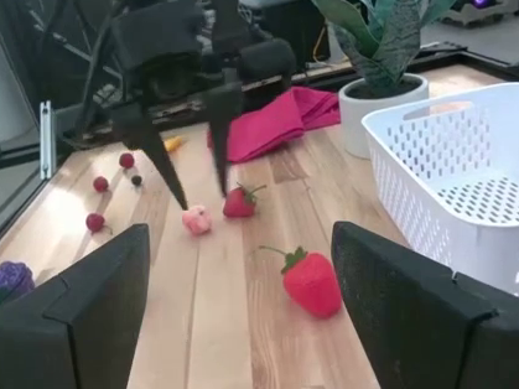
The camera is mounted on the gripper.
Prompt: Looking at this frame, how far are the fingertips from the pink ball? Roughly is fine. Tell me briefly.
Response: About 31 centimeters from the pink ball.

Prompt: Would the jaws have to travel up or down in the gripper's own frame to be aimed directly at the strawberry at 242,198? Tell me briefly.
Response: Move down.

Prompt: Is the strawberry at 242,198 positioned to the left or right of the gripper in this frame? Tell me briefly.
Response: The answer is right.

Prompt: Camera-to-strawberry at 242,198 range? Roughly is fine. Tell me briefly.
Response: It's 43 centimeters away.

